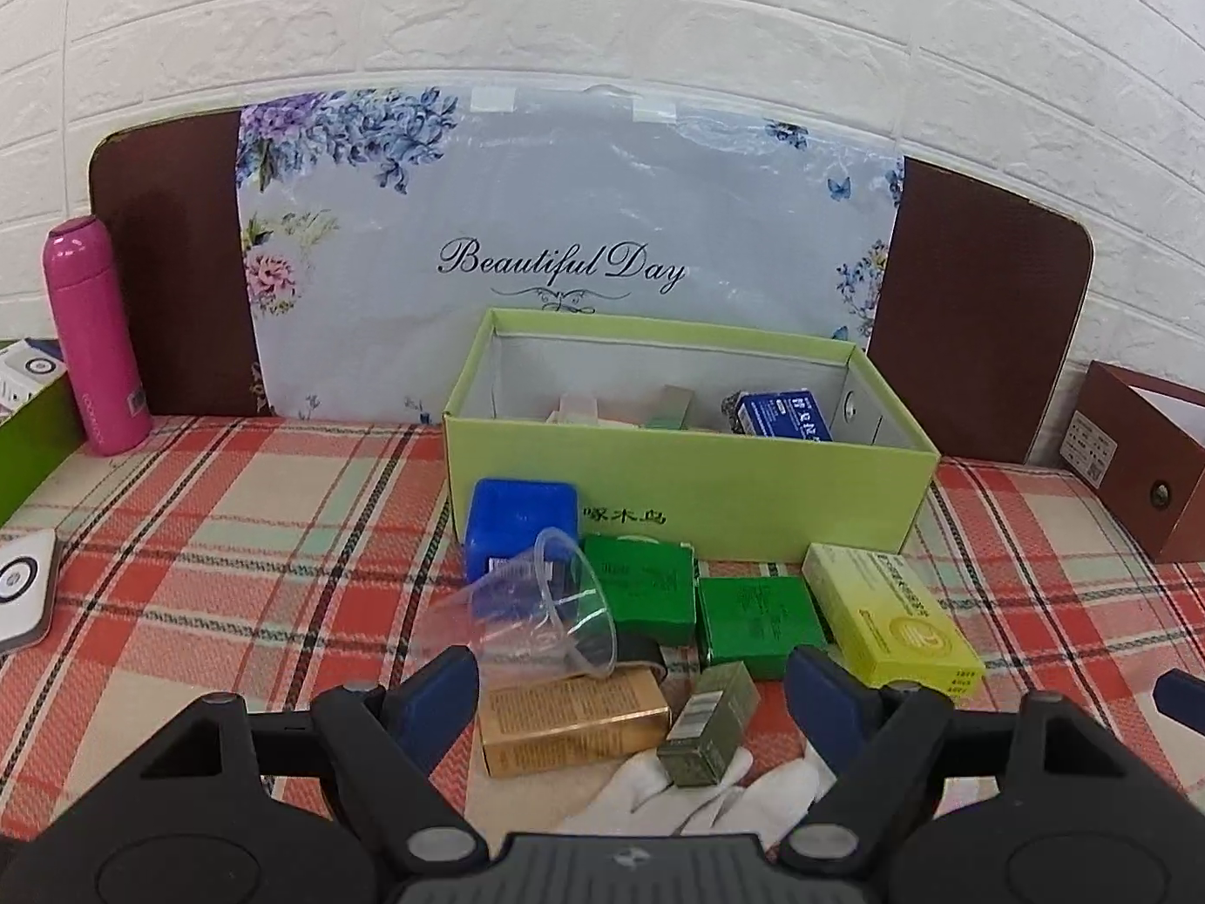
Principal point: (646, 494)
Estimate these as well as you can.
(1) Camera-frame coordinates of the pink bottle (x right, y down, z forward), in millimeters?
Solution: (-421, -67, 415)
